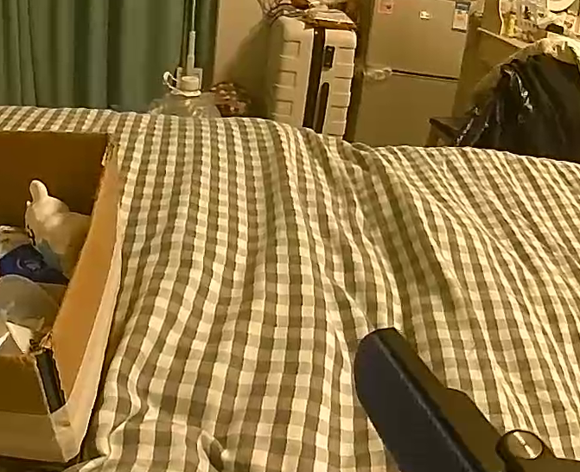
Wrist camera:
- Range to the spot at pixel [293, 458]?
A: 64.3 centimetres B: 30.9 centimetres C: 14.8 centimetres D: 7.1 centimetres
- B
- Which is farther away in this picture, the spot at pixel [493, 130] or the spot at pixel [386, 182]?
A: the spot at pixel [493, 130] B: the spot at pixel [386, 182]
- A
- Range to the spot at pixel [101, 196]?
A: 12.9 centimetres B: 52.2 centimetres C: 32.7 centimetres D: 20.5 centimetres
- C
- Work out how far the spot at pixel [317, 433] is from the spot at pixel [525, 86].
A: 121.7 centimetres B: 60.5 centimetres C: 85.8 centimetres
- A
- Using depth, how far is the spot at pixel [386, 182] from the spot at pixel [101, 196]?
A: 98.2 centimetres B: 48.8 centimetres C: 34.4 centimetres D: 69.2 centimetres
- C
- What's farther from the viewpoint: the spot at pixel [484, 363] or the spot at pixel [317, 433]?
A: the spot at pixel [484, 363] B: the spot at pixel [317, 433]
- A
